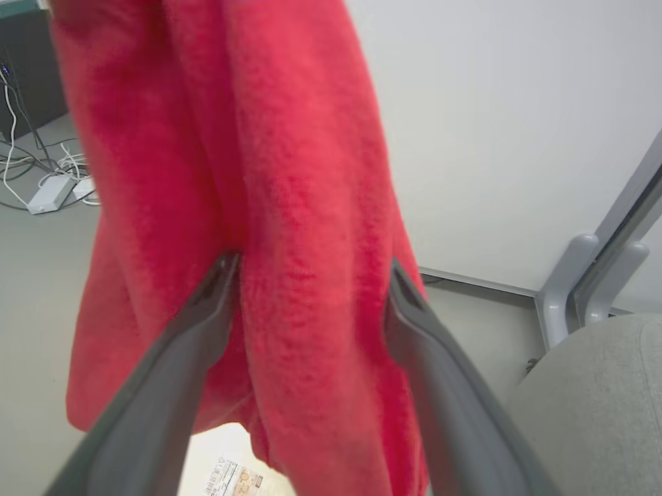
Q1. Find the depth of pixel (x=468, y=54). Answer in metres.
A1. 0.477 m, roughly.

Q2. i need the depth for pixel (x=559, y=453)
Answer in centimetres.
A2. The camera is 34.7 cm from pixel (x=559, y=453).

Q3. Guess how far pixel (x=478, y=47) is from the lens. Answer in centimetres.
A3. Depth: 46.9 cm.

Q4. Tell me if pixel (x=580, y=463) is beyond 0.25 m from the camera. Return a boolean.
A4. True

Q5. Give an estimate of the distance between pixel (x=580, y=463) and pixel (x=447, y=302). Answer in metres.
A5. Best guess: 0.496 m.

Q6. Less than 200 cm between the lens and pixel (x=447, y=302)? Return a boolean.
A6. True

